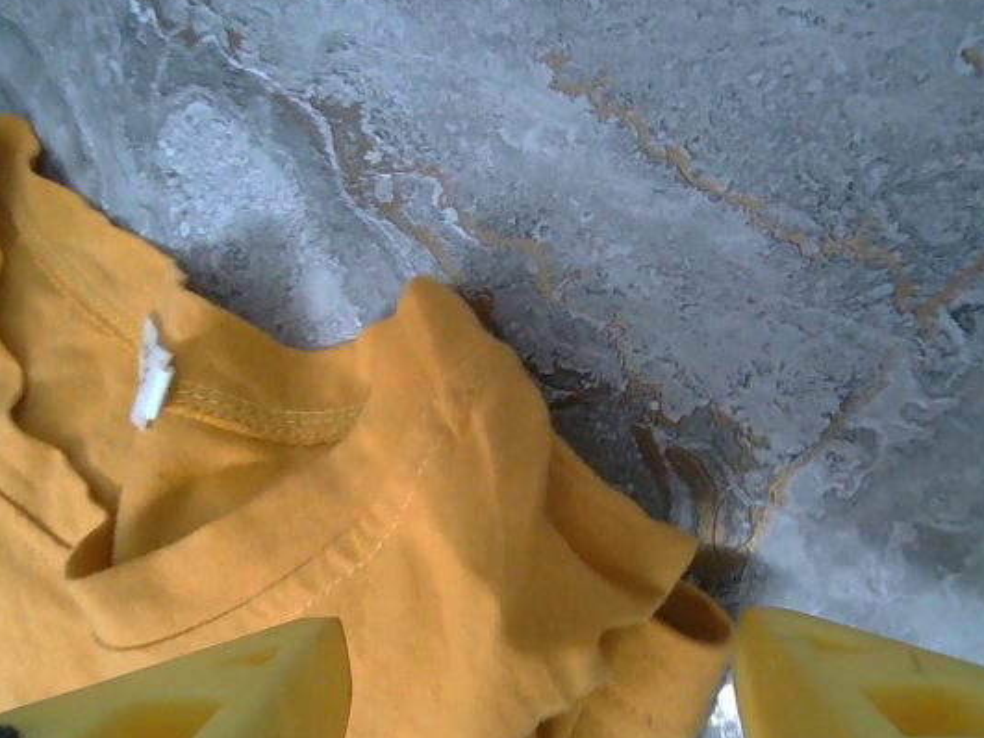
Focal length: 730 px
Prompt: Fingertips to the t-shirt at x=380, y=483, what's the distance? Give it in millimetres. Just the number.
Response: 50

